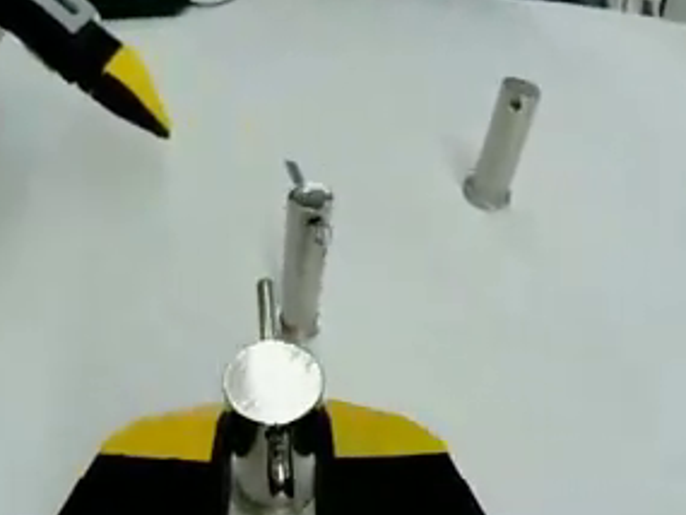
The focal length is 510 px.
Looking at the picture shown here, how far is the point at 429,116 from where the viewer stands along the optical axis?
1.026 feet

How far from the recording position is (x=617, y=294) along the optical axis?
0.219m

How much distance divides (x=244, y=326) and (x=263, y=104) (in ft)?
0.544

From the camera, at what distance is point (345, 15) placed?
17.06 inches

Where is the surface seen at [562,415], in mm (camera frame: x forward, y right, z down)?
(174, 83, 61)

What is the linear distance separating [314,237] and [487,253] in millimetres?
111

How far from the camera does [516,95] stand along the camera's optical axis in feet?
0.693

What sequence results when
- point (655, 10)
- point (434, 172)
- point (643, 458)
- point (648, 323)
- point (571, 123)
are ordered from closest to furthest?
1. point (643, 458)
2. point (648, 323)
3. point (434, 172)
4. point (571, 123)
5. point (655, 10)

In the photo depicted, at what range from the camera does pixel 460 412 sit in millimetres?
173

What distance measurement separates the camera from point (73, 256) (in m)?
0.199

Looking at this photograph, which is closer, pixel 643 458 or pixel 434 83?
pixel 643 458

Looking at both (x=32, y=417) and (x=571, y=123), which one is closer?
(x=32, y=417)

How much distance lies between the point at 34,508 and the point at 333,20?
0.425m

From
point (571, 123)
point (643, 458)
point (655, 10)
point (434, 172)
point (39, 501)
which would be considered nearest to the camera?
point (39, 501)

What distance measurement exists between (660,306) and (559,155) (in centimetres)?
12.2

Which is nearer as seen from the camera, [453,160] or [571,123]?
[453,160]

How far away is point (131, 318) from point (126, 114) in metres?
0.105

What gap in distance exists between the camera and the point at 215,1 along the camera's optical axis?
0.437 m

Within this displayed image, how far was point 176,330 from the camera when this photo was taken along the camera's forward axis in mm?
182

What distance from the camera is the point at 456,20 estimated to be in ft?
1.499

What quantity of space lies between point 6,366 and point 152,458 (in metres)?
0.116

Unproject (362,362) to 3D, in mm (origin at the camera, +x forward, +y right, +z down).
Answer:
(184, 8, 38)

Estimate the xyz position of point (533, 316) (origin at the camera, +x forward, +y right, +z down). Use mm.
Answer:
(207, 81, 27)
